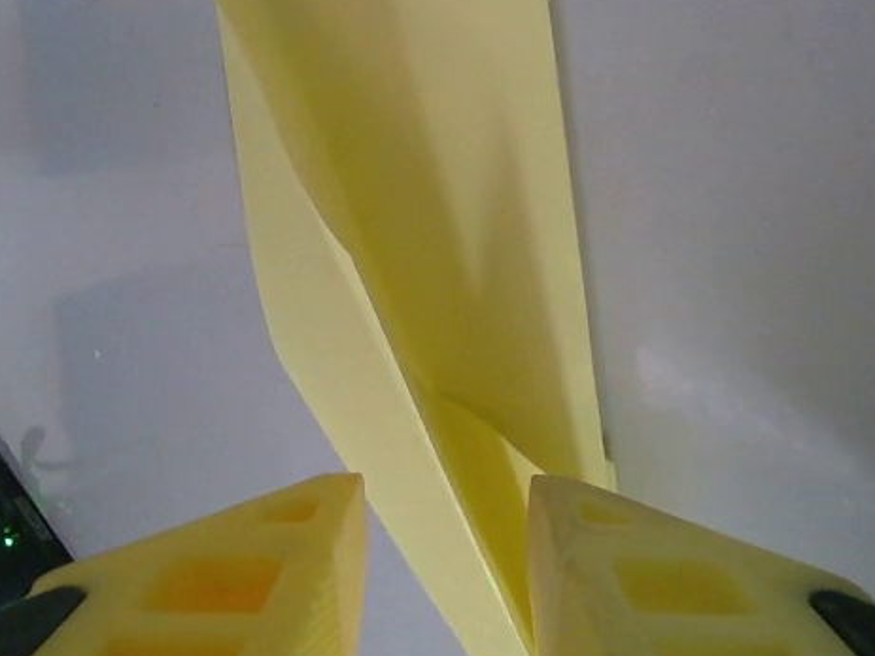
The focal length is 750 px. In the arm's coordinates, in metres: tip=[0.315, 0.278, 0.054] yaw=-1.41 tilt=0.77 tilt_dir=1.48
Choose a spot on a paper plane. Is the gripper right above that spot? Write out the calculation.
Paper plane: at (422, 169)
Spot straight below the gripper: (614, 398)
Offset right in the picture ≈ -0.043 m
Offset up in the picture ≈ 0.032 m
Picture right, in the arm's axes = (cos(yaw), sin(yaw)) = (cos(-1.41), sin(-1.41)) = (0.160, -0.987)
Picture up, in the arm's axes = (-sin(yaw), cos(yaw)) = (0.987, 0.160)
Move = offset right * picture right + offset up * picture up = -0.043 * (0.160, -0.987) + 0.032 * (0.987, 0.160) = (0.025, 0.048) m
New position = tip + move = (0.315, 0.278) + (0.025, 0.048) = (0.340, 0.326) m
Length of the move = sqrt(0.025^2 + 0.048^2) = 0.054 m
Lined up (within 0.02 m)? 0.054 >= 0.02, so no
